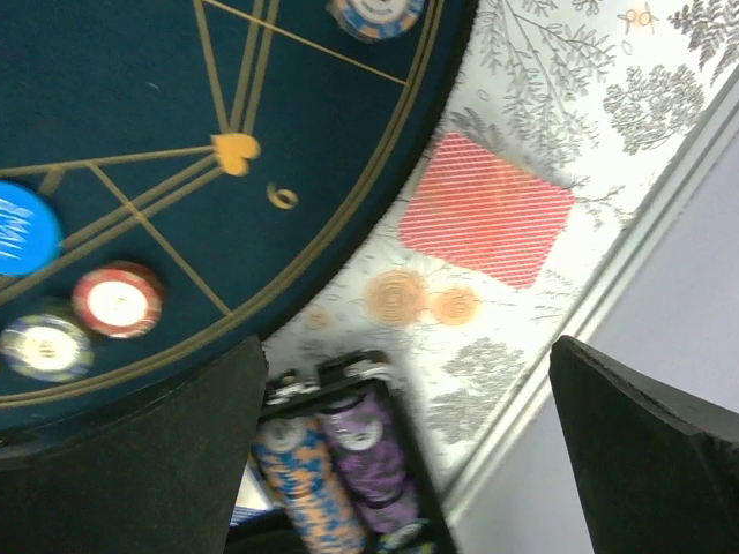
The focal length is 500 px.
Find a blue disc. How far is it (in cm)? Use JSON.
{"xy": [1, 227], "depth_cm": 25.4}
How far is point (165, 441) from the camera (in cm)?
8.9
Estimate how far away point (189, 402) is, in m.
0.10
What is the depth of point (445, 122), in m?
0.28
